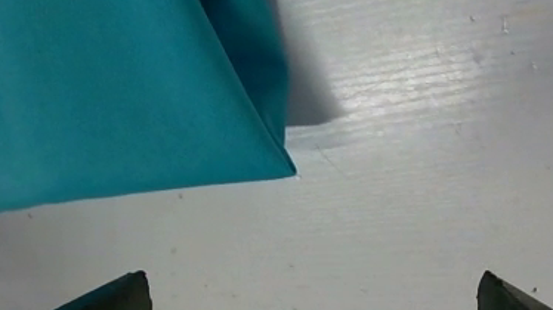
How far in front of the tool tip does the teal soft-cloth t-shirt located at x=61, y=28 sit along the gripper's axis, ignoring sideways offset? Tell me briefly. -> 11.4 centimeters ahead.
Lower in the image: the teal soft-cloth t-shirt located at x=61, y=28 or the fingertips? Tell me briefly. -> In the image, the fingertips appear lower than the teal soft-cloth t-shirt located at x=61, y=28.
